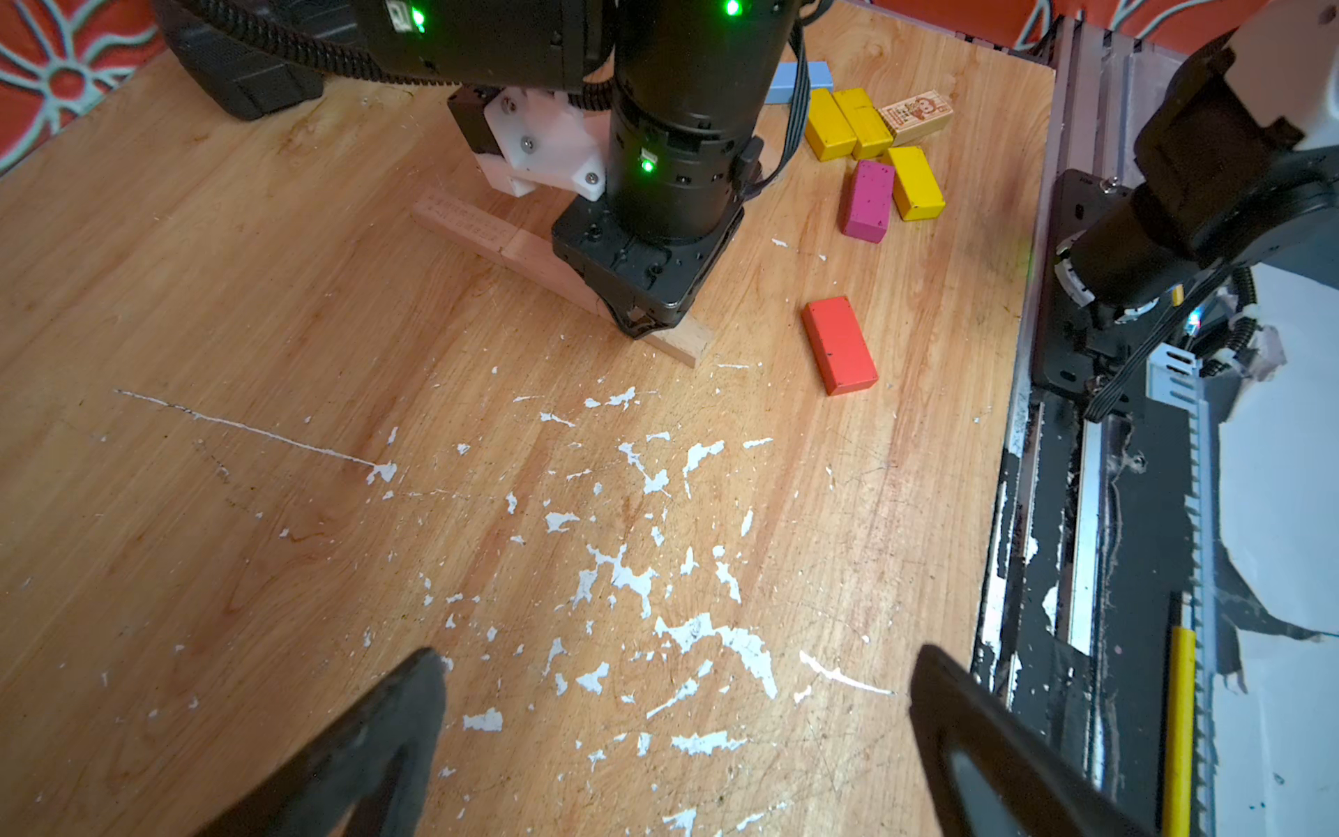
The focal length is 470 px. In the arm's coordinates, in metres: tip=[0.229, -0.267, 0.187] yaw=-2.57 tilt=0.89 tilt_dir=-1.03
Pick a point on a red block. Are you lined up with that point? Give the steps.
Red block: at (839, 347)
Going straight down, the gripper lands at: (664, 643)
Error right in the picture ≈ 0.113 m
Error up in the picture ≈ 0.164 m
Picture right, in the arm's axes = (cos(yaw), sin(yaw)) = (cos(-2.57), sin(-2.57)) = (-0.841, -0.541)
Picture up, in the arm's axes = (-sin(yaw), cos(yaw)) = (0.541, -0.841)
Move = error right · picture right + error up · picture up = 0.113 · (-0.841, -0.541) + 0.164 · (0.541, -0.841) = (-0.006, -0.199) m
New position = tip + move = (0.229, -0.267) + (-0.006, -0.199) = (0.223, -0.466) m
Distance to move = √((-0.006)² + (-0.199)²) = 0.199 m
Lined up (within 0.02 m)? 0.199 ≥ 0.02, so no
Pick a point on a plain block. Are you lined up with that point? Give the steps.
Plain block: at (867, 201)
Going straight down, the gripper lands at: (664, 643)
Error right in the picture ≈ 0.149 m
Error up in the picture ≈ 0.280 m
Picture right, in the arm's axes = (cos(yaw), sin(yaw)) = (cos(-2.57), sin(-2.57)) = (-0.841, -0.541)
Picture up, in the arm's axes = (-sin(yaw), cos(yaw)) = (0.541, -0.841)
Move = error right · picture right + error up · picture up = 0.149 · (-0.841, -0.541) + 0.280 · (0.541, -0.841) = (0.026, -0.316) m
New position = tip + move = (0.229, -0.267) + (0.026, -0.316) = (0.255, -0.583) m
Distance to move = √(0.026² + (-0.316)²) = 0.317 m
Lined up (within 0.02 m)? 0.317 ≥ 0.02, so no
